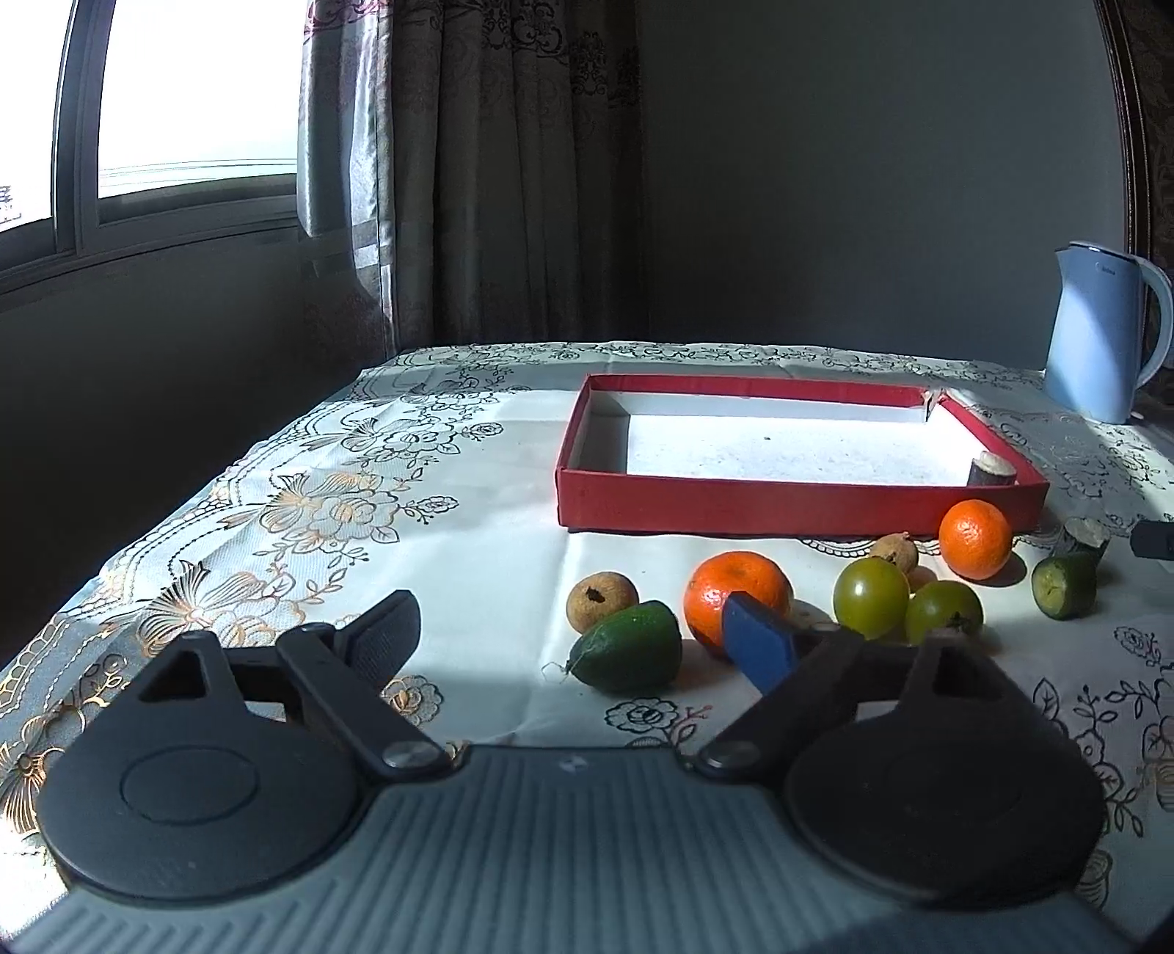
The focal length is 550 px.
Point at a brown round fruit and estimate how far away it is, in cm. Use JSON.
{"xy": [601, 594], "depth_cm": 21.0}
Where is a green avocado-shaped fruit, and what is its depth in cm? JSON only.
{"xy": [629, 650], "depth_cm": 18.0}
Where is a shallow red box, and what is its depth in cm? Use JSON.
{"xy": [658, 452], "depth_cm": 38.0}
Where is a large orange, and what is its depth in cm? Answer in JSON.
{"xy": [976, 538], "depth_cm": 21.8}
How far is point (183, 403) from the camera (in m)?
0.638
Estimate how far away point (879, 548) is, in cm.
23.1
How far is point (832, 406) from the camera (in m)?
0.427
